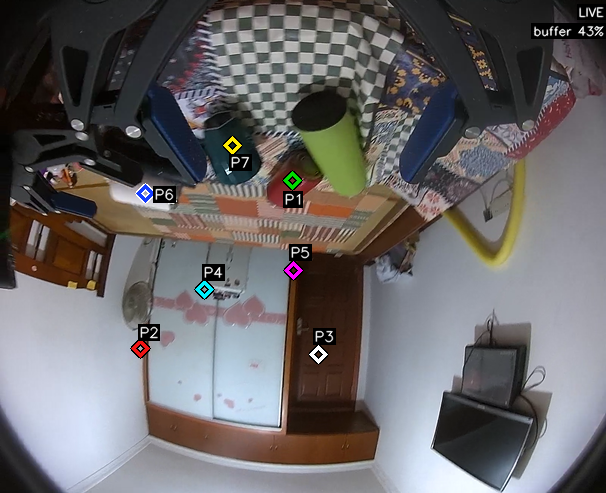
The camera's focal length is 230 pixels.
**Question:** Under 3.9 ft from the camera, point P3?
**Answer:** no

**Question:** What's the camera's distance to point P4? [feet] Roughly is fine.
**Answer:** 7 ft

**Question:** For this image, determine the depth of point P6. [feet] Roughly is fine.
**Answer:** 1 ft

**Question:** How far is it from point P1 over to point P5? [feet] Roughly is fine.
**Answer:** 6 ft

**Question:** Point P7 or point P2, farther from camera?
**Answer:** point P2

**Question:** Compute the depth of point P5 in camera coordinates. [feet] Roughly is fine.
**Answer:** 8 ft

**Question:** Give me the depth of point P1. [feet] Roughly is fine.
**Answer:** 1 ft

